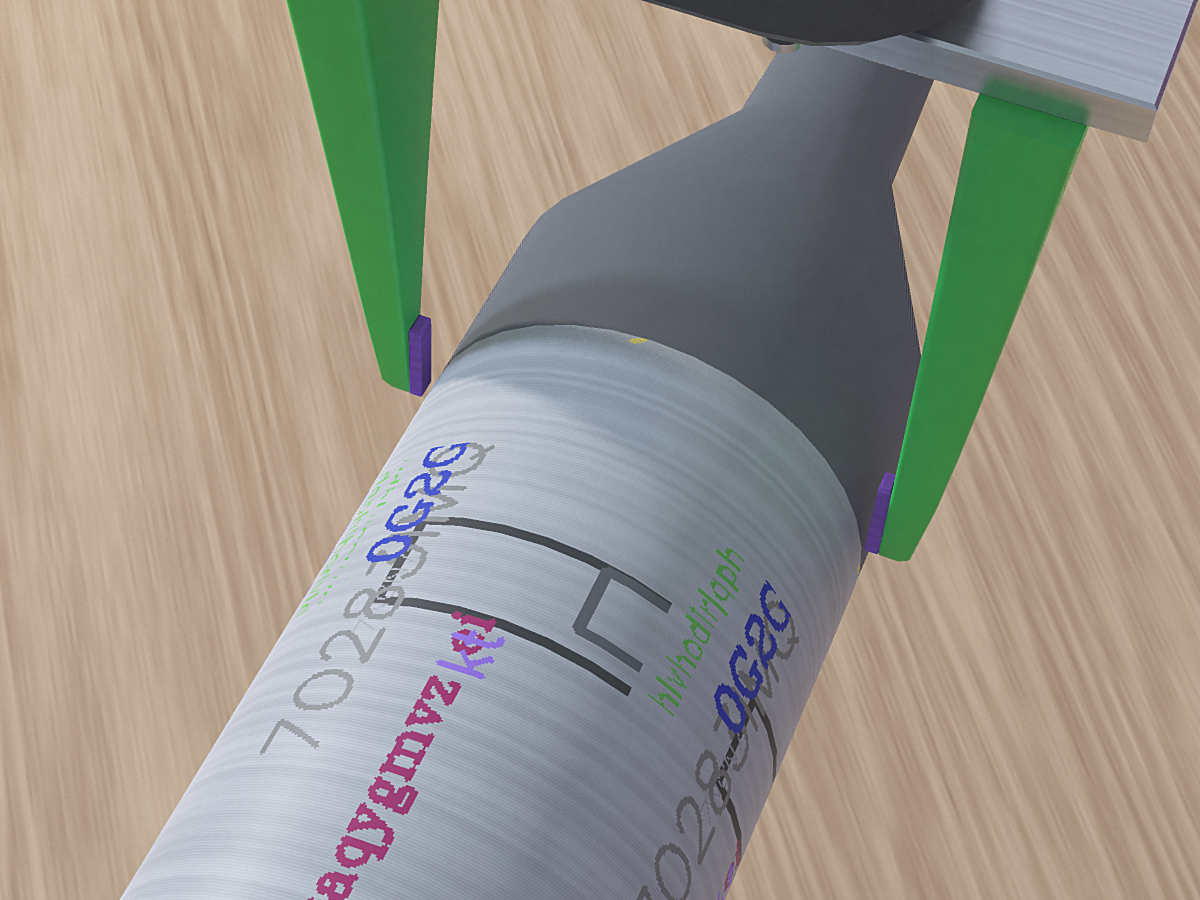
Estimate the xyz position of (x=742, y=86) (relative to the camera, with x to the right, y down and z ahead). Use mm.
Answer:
(39, -99, 624)

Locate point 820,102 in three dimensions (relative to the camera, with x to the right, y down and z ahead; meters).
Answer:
(0.040, -0.063, 0.415)

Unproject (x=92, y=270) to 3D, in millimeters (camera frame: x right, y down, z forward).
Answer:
(-128, -45, 579)

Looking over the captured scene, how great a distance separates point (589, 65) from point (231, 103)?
0.097 meters

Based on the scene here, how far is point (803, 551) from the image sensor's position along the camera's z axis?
13.50 inches

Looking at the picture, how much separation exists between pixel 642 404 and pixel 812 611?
41 mm

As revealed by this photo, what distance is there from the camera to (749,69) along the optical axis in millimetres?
628

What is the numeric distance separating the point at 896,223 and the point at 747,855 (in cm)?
15.6

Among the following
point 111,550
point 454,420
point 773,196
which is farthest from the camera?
point 111,550

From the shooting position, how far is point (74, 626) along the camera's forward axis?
1.703ft

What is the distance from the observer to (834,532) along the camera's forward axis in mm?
351

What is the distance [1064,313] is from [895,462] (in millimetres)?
223

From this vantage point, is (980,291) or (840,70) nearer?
(980,291)

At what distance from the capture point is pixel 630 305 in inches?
13.83

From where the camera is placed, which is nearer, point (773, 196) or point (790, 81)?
point (773, 196)

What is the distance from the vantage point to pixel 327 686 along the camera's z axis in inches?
12.19

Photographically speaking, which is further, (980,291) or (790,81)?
(790,81)

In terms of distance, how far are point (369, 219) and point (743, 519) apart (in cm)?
7.1

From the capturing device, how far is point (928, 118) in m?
0.620

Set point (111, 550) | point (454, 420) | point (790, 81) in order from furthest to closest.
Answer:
point (111, 550) > point (790, 81) > point (454, 420)

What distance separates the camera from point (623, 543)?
0.323m

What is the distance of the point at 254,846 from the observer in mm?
292

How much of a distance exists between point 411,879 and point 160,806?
0.723ft
